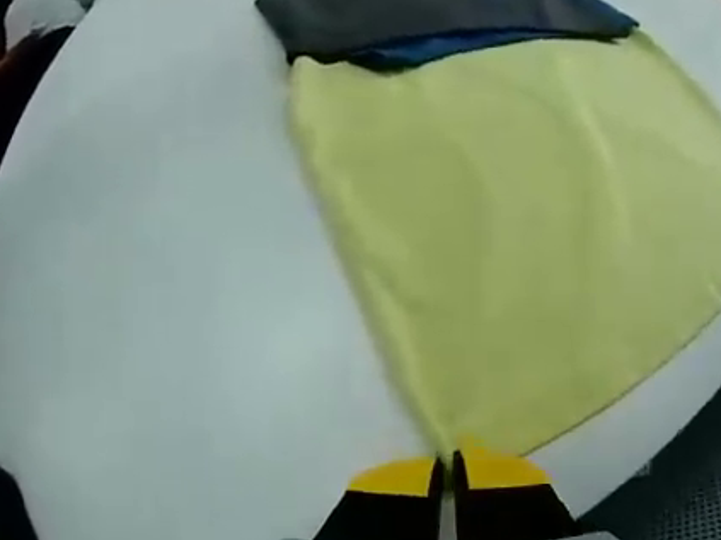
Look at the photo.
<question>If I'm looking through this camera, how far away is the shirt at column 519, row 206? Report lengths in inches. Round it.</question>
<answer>6 in.</answer>
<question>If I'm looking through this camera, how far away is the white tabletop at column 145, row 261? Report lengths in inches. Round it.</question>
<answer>6 in.</answer>
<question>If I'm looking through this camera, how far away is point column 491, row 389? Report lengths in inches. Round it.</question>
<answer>5 in.</answer>
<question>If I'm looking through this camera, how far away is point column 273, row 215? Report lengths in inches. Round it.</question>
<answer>6 in.</answer>
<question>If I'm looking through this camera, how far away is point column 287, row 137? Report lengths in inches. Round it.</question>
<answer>7 in.</answer>
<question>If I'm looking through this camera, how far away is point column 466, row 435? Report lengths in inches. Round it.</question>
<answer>5 in.</answer>
